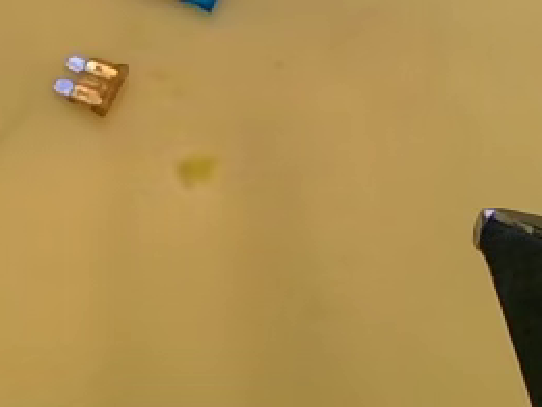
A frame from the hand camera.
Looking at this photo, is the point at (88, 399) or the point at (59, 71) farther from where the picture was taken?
The point at (59, 71)
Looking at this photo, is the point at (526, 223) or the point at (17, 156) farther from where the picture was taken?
The point at (17, 156)
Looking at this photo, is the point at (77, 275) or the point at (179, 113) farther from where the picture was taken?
The point at (179, 113)
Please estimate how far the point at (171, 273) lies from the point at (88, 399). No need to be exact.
41 millimeters
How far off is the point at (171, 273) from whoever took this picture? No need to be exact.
217 millimeters
